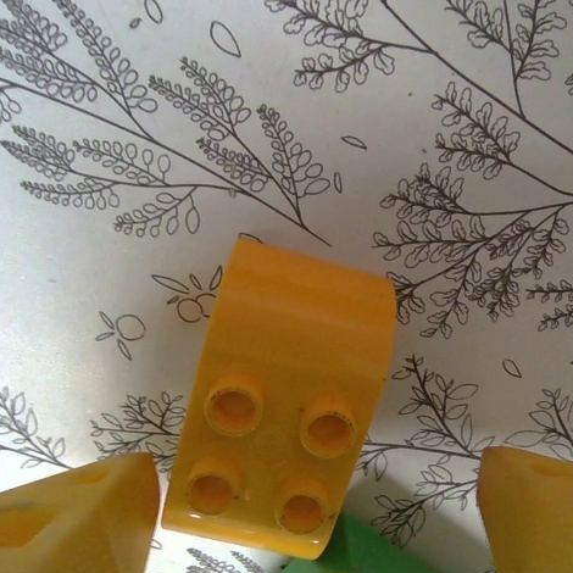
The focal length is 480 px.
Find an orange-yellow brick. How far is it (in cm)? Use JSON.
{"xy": [287, 404], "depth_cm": 8.1}
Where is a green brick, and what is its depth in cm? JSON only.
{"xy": [346, 565], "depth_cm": 9.4}
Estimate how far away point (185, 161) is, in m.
0.089
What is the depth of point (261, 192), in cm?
9.1
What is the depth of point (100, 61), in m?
0.085
